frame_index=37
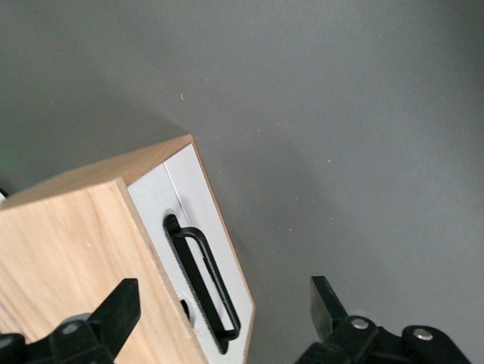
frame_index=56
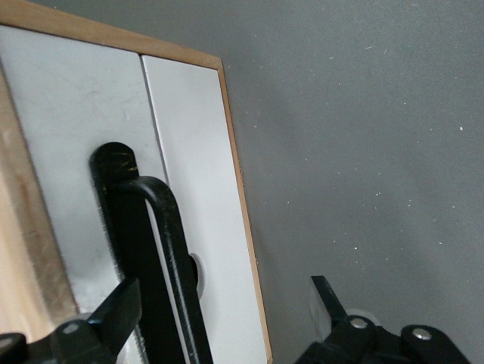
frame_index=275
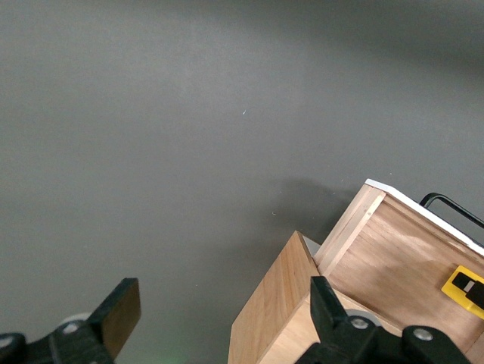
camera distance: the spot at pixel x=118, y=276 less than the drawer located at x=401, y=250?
No.
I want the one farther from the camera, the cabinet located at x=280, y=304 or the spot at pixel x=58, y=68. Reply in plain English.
It's the spot at pixel x=58, y=68.
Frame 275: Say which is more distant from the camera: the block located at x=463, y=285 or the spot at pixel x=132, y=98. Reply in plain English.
Probably the spot at pixel x=132, y=98.
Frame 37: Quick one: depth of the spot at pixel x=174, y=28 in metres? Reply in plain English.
I'd say 0.40 meters.
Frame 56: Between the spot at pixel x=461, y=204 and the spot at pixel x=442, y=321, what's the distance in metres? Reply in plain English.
Somewhere around 0.11 meters.
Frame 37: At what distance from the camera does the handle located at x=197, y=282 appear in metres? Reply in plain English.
It's 0.35 meters away.
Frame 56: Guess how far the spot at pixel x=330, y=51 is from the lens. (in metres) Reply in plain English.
0.24 meters.
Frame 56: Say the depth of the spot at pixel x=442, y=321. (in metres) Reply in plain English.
Maybe 0.26 meters.
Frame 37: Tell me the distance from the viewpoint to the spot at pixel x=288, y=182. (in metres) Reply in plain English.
Estimated at 0.45 meters.
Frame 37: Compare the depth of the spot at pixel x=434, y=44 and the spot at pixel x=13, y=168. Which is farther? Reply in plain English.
Farther: the spot at pixel x=13, y=168
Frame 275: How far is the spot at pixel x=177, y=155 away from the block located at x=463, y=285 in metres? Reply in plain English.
Straight line: 0.52 meters.
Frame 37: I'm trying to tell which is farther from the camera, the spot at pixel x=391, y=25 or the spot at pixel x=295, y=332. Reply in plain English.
My answer is the spot at pixel x=295, y=332.
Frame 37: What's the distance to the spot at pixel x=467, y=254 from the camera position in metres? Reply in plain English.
The spot at pixel x=467, y=254 sits about 0.45 meters away.
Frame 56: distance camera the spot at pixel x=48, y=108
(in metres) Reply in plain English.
0.13 meters or so.
